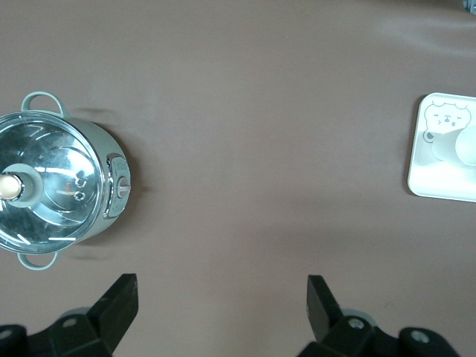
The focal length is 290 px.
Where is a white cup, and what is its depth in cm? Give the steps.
Location: (454, 146)
Edges: (454, 131), (454, 163)
Apparent size = 163 − 131 = 32 px
Real size ≈ 6.3 cm
Depth = focal length × real size / apparent size = 290 × 6.3 / 32 = 57.1 cm
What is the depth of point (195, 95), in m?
0.606
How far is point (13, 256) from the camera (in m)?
0.626
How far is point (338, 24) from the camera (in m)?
0.599
